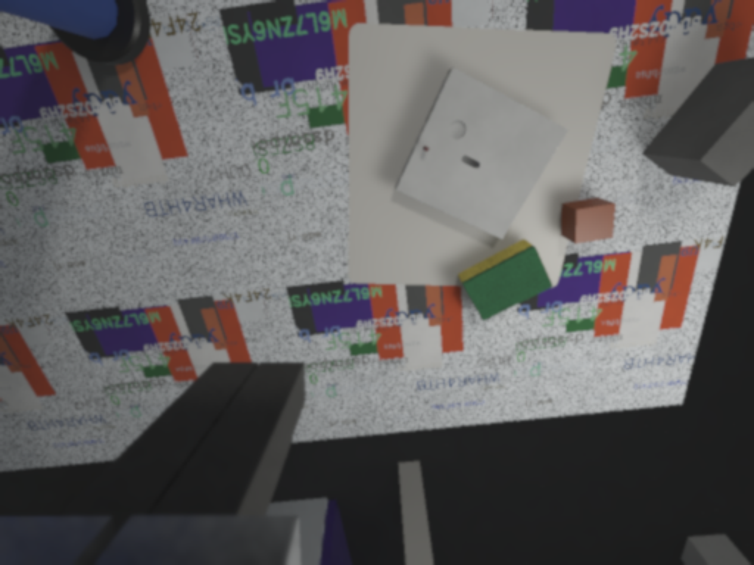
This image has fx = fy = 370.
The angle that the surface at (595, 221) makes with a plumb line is 90°.
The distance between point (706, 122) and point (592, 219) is 12 centimeters.
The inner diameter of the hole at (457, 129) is 2 centimeters.
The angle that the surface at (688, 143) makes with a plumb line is 0°.
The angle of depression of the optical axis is 67°.
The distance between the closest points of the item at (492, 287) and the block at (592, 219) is 4 centimeters.
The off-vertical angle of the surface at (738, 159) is 90°.
